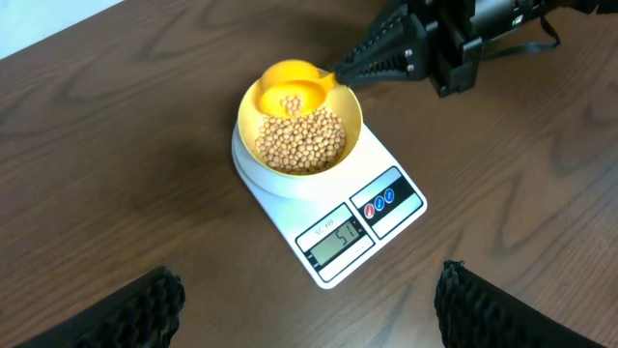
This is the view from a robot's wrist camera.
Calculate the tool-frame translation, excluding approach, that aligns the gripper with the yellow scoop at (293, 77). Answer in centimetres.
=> 1.7cm to the left, 2.7cm up
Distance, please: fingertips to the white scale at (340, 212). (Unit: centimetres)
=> 24.4cm
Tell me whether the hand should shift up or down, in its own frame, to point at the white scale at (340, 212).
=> down
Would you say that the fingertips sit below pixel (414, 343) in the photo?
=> no
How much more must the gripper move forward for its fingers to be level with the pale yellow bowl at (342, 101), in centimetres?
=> 25.7cm
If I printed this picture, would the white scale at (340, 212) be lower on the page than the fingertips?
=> no
